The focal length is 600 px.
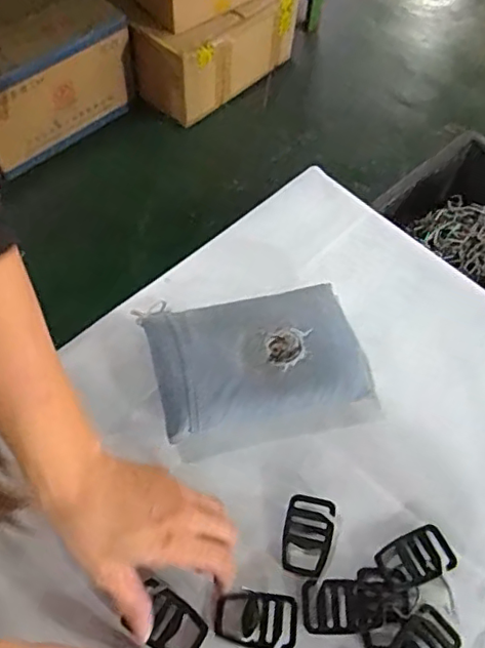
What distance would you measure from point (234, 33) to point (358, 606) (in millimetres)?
1483

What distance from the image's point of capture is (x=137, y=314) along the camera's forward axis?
0.519 meters

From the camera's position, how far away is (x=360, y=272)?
0.563 meters

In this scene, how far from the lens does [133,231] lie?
4.569 ft

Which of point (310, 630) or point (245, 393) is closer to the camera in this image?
point (310, 630)

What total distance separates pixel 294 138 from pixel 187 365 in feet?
3.962

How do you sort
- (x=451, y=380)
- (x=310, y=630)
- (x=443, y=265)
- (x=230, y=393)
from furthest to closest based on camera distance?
(x=443, y=265), (x=451, y=380), (x=230, y=393), (x=310, y=630)

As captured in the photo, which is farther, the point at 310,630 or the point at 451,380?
the point at 451,380

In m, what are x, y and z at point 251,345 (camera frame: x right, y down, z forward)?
(0.007, 0.017, 0.476)

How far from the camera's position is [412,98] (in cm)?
174.1

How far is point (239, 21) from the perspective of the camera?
60.33 inches

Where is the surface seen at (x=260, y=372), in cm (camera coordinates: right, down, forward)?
(1.4, 3.8, 46.4)

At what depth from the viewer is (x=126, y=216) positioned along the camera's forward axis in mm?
1442

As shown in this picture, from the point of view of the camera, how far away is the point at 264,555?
0.418 m

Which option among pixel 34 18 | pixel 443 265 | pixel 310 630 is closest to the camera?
pixel 310 630

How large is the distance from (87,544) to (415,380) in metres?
0.299

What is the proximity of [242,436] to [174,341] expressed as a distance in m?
0.091

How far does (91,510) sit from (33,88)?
51.75 inches

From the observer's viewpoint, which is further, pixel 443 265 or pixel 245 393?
pixel 443 265

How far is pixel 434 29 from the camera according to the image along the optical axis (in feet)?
6.117

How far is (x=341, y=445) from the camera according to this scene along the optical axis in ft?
1.532

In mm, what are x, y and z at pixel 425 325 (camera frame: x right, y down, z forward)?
(163, 2, 535)

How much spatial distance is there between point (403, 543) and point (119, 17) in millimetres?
1318
